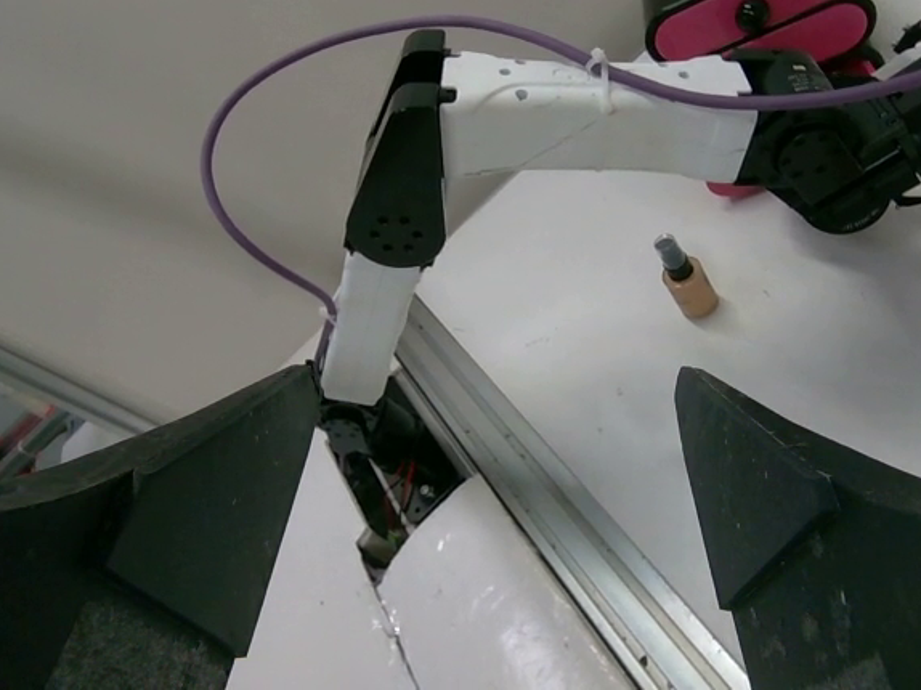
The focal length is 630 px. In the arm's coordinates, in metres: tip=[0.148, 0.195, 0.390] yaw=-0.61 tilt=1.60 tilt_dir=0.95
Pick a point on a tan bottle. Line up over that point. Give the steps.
Tan bottle: at (684, 276)
Where the gripper would land: (820, 680)
Error right in the image ≈ -0.014 m
Error up in the image ≈ 0.303 m
Image right, in the arm's axes = (cos(yaw), sin(yaw)) = (cos(-0.61), sin(-0.61)) = (0.820, -0.573)
Image up, in the arm's axes = (-sin(yaw), cos(yaw)) = (0.573, 0.820)
Move = error right × image right + error up × image up = -0.014 × (0.820, -0.573) + 0.303 × (0.573, 0.820) = (0.162, 0.256) m
New position = tip + move = (0.148, 0.195) + (0.162, 0.256) = (0.310, 0.451) m
Length of the move = √(0.162² + 0.256²) = 0.303 m
Lined up to begin with (within 0.02 m)? 0.303 ≥ 0.02, so no
